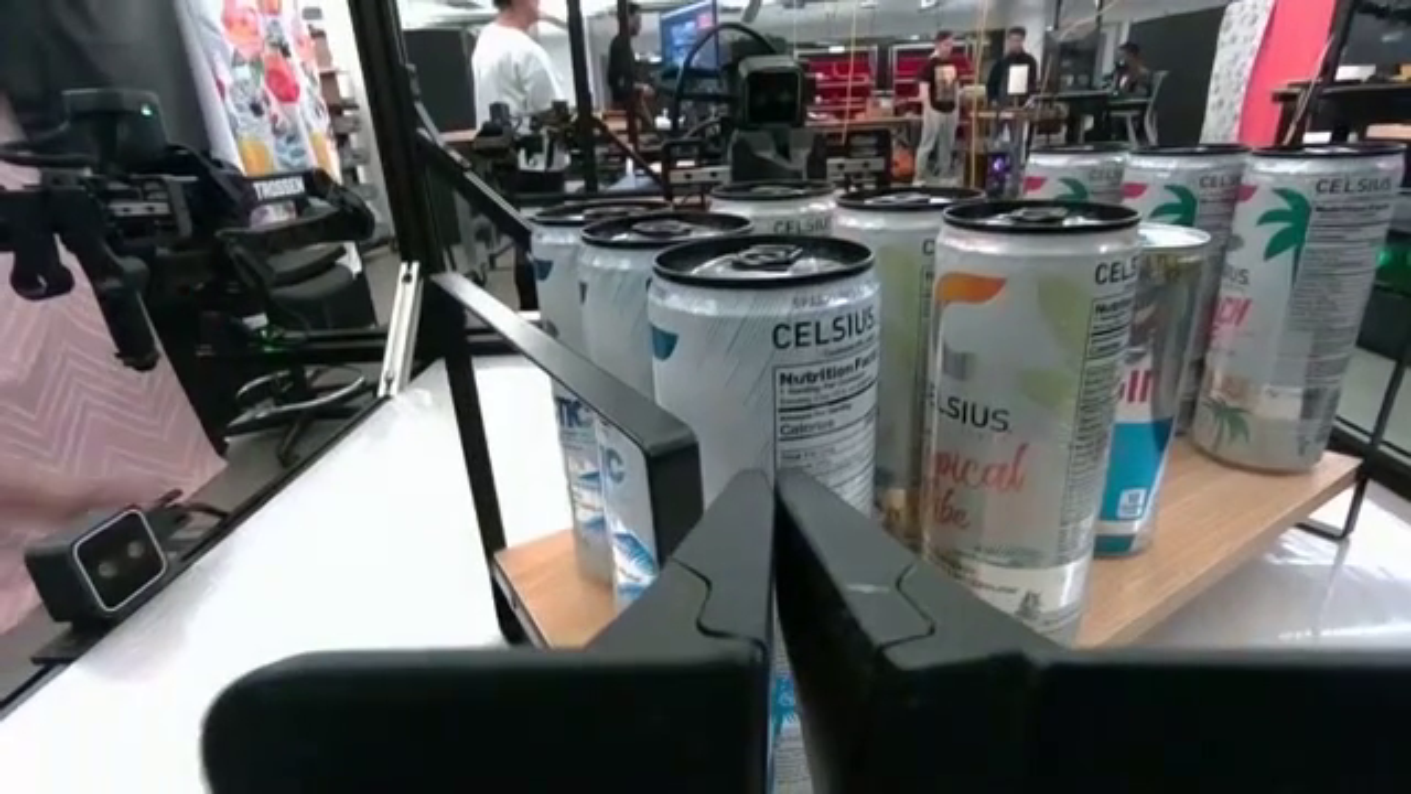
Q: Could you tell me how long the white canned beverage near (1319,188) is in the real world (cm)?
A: 16.7 cm
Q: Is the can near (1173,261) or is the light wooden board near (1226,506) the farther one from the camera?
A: The light wooden board
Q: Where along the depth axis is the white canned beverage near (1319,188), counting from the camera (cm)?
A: 32.8 cm
